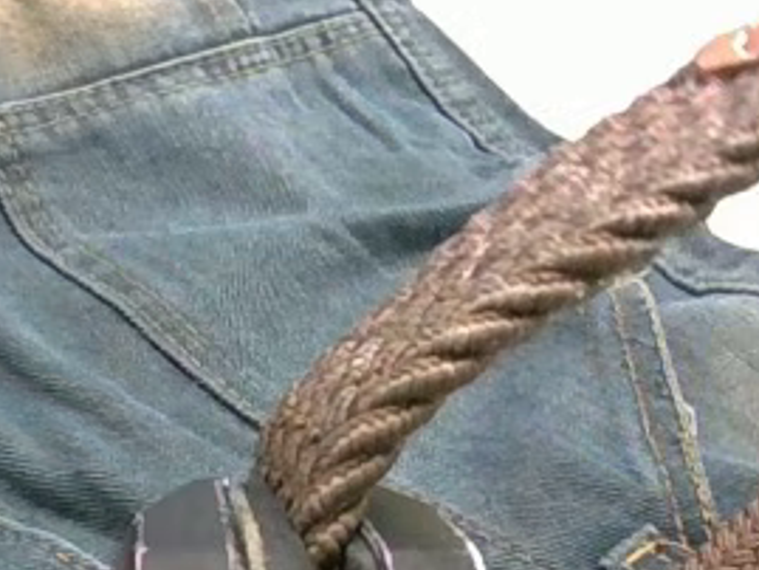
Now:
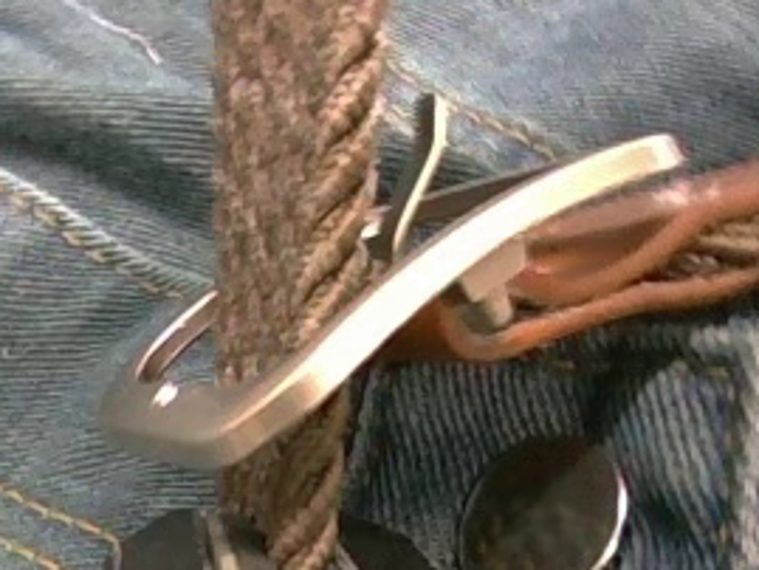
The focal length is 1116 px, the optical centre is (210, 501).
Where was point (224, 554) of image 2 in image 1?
on the gripper
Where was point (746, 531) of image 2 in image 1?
out of view
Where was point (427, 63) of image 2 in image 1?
hidden
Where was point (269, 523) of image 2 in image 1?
on the gripper
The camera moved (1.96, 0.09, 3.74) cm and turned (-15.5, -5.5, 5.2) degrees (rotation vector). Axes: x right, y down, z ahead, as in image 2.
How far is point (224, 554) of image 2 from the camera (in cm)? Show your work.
Match in image 1: it moves with the camera, so can't triangulate
Estimated depth ≈ 7.7 cm
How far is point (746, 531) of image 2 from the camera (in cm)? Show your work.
Match in image 1: out of view, so can't triangulate
Estimated depth ≈ 8.3 cm
